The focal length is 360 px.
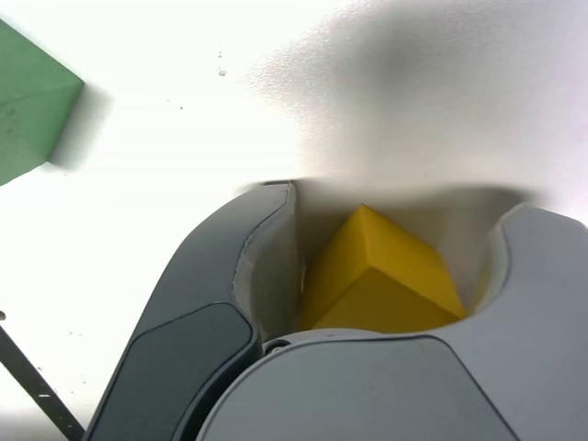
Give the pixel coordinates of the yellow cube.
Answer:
[381, 276]

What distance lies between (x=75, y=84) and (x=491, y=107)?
13.8cm

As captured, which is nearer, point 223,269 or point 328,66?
point 223,269

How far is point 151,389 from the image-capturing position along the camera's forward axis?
6.1cm

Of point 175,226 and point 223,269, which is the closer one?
point 223,269

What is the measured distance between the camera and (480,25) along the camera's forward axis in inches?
4.09

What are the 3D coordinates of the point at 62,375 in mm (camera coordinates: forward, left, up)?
(216, 140, -94)

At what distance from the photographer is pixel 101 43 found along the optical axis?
0.385ft

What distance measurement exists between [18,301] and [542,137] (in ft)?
0.810

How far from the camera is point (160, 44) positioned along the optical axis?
11.6cm

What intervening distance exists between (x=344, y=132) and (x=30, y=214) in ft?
0.457

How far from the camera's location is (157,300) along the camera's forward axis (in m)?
0.078

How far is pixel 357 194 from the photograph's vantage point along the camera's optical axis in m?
0.136

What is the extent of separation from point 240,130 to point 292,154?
21 mm

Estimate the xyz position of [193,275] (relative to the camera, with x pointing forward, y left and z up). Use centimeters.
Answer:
(8.3, 2.3, -1.2)

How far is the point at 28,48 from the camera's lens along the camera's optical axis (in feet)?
0.382

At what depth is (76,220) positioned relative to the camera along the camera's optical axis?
0.155 metres

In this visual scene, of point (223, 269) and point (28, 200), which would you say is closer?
point (223, 269)
